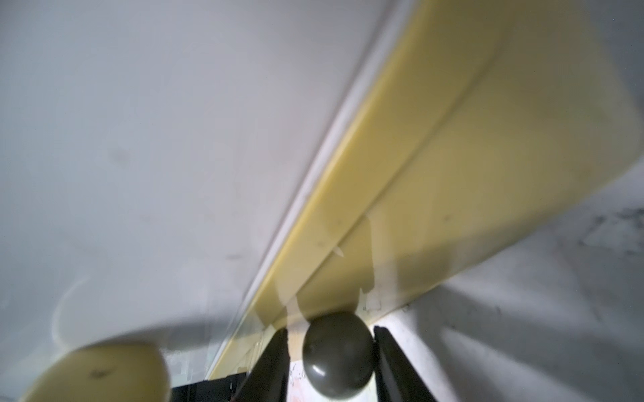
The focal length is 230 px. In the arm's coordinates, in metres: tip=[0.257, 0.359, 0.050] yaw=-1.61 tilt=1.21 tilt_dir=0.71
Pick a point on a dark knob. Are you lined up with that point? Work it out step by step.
Dark knob: at (336, 359)
Going straight down, the gripper lands at: (326, 337)
Offset right in the image ≈ 0.016 m
Offset up in the image ≈ -0.002 m
Image right, in the arm's axes = (cos(yaw), sin(yaw)) = (cos(-1.61), sin(-1.61)) = (-0.039, -0.999)
Image up, in the arm's axes = (-sin(yaw), cos(yaw)) = (0.999, -0.039)
Move = offset right · image right + offset up · image up = 0.016 · (-0.039, -0.999) + (-0.002) · (0.999, -0.039) = (-0.003, -0.016) m
Target = tip + move = (0.257, 0.359) + (-0.003, -0.016) = (0.254, 0.343) m
Distance to move = √((-0.003)² + (-0.016)²) = 0.016 m
Lined up (within 0.02 m)? 0.016 < 0.02, so yes
